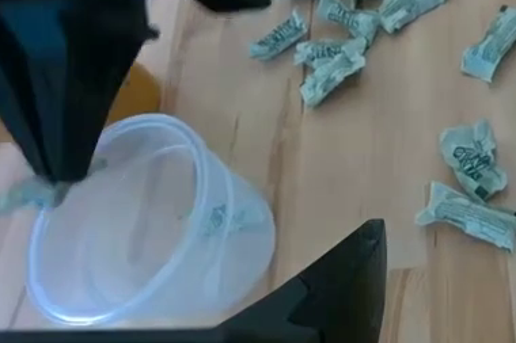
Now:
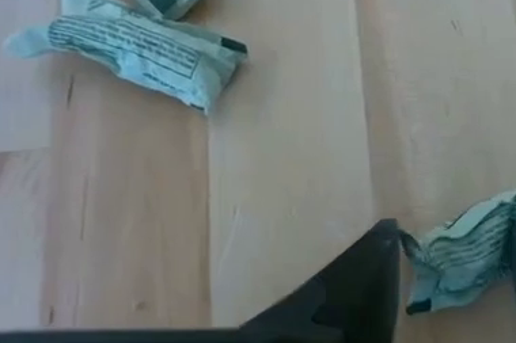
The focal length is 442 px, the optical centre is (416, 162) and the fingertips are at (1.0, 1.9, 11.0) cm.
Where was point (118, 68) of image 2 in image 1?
[465, 229]
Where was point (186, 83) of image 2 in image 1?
[502, 237]
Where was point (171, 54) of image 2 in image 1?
[495, 223]
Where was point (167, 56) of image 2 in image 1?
[493, 224]
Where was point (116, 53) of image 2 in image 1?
[466, 222]
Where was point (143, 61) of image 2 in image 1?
[481, 226]
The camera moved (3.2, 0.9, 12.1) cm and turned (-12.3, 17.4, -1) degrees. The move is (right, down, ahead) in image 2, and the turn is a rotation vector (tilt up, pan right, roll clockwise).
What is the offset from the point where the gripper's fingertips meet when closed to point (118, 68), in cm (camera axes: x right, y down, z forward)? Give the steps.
Same point in image 1: (465, 229)
Lens distortion: small
Corrected for the turn = (465, 229) rotated by (12.3, -17.4, 1) degrees = (329, 133)
Parallax in x = 329 − 118 = 211 px
Pixels from centre = 329 − 416 = -87 px
Depth = (focal length × move right − pixels from centre × move ahead) ÷ parallax = (442 × 3.2 − (-87) × 12.1) ÷ 211 = (1414.4 − (-1052.7)) ÷ 211 = 2467.1 ÷ 211 = 11.7 cm
Right of the camera = (x − centre x) × depth ÷ focal length = (118 − 416) × 11.7 ÷ 442 = -7.9 cm
Down from the camera = (y − centre y) × depth ÷ focal length = (68 − 162) × 11.7 ÷ 442 = -2.5 cm
Offset = (right, down, depth) − fingertips = (-7.9, -2.5, 11.7) − (1.0, 1.9, 11.0) = (-8.9, -4.4, 0.7) cm
Is that point where the fingertips would close? no
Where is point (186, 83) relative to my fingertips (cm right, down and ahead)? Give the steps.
Same point in image 1: (502, 237)
Lens distortion: small
Corrected for the turn = (502, 237) rotated by (12.3, -17.4, 1) degrees = (365, 141)
Parallax in x = 365 − 186 = 179 px
Pixels from centre = 365 − 416 = -51 px
Depth = (focal length × move right − pixels from centre × move ahead) ÷ parallax = (442 × 3.2 − (-51) × 12.1) ÷ 179 = (1414.4 − (-617.1)) ÷ 179 = 2031.5 ÷ 179 = 11.3 cm
Right of the camera = (x − centre x) × depth ÷ focal length = (186 − 416) × 11.3 ÷ 442 = -5.9 cm
Down from the camera = (y − centre y) × depth ÷ focal length = (83 − 162) × 11.3 ÷ 442 = -2.0 cm
Offset = (right, down, depth) − fingertips = (-5.9, -2.0, 11.3) − (1.0, 1.9, 11.0) = (-6.9, -3.9, 0.3) cm
Is that point where the fingertips would close? no
